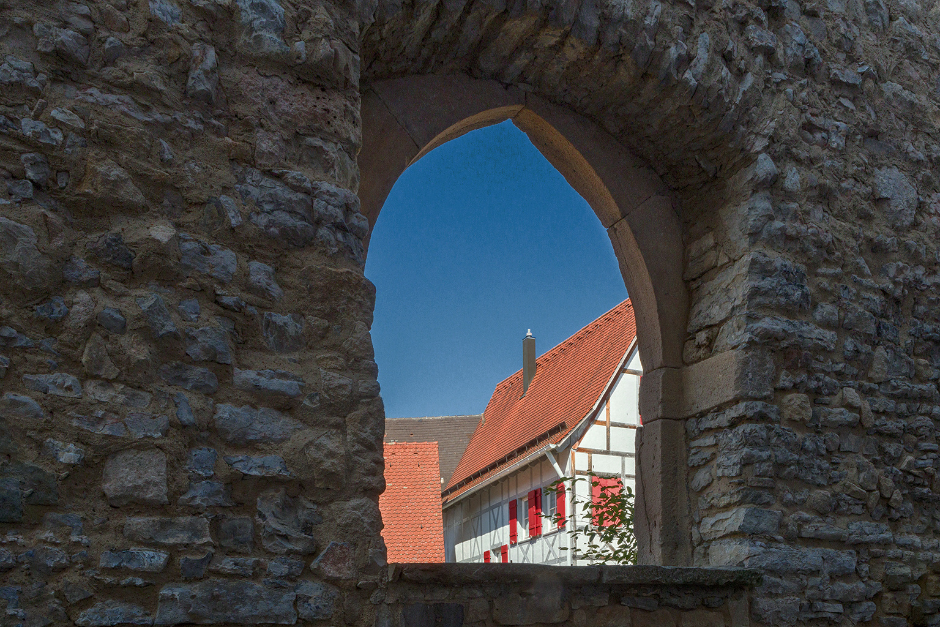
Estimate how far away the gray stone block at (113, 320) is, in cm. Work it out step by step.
Edges: (97, 320), (126, 320)
Real size ≈ 6.8 cm
Size in pixels = 126 − 97 = 29 px
Focal length ≈ 840 px
Distance from the camera = focal length × real size / size in pixels = 840 × 6.8 / 29 = 197.0 cm
